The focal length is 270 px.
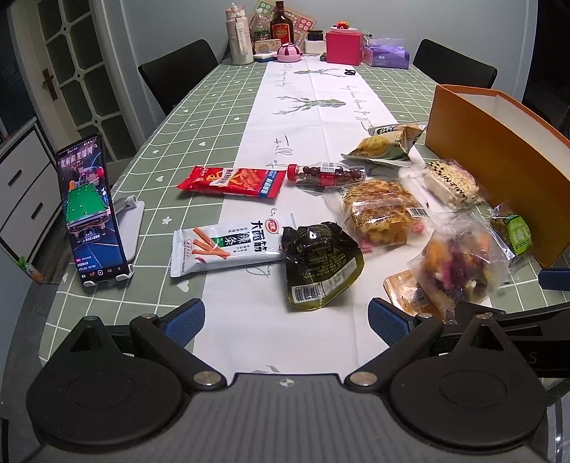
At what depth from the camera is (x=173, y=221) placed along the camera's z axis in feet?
1.039

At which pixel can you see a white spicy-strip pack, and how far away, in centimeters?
(228, 248), 26.9 centimeters

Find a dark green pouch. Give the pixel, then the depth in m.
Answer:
(319,265), 0.243 m

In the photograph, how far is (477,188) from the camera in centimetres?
29.0

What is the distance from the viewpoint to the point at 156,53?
0.933 m

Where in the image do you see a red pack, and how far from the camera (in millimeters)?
[232,182], 340 millimeters

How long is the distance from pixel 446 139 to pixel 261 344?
0.390 m

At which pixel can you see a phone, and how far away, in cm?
[91,210], 23.1 cm

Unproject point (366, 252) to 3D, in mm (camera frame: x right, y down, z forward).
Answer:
(82, 15, 266)

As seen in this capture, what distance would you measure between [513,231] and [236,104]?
22.95 inches

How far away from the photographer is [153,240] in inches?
11.77

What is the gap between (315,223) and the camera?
29.6cm

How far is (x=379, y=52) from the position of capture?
0.706m

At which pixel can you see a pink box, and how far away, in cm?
(344, 46), 71.5 cm

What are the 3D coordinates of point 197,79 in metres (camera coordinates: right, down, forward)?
(-0.318, -0.568, 0.792)

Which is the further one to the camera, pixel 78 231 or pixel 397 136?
pixel 397 136

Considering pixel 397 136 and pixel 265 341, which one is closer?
pixel 265 341

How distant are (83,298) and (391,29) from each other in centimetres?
136.7

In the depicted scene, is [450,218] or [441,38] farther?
[441,38]

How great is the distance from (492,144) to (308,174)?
0.261 meters

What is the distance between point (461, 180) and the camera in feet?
0.994

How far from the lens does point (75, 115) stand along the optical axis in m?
1.200
